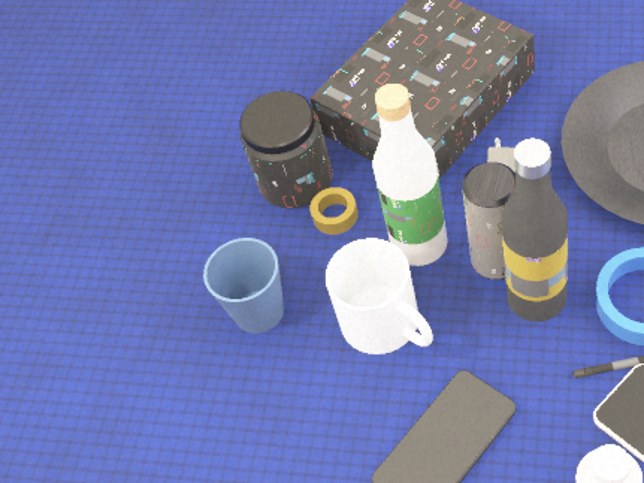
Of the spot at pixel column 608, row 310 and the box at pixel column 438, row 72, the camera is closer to the spot at pixel column 608, row 310.
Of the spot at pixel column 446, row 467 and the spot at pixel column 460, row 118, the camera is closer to the spot at pixel column 446, row 467.
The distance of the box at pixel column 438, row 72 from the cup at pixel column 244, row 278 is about 0.31 m.
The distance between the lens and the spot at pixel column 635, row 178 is 1.13 m.
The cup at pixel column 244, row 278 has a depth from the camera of 1.12 m.
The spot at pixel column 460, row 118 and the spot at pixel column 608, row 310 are 0.27 m apart.
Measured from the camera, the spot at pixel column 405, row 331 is 1.05 m away.
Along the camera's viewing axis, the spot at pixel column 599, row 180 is 1.12 m out.
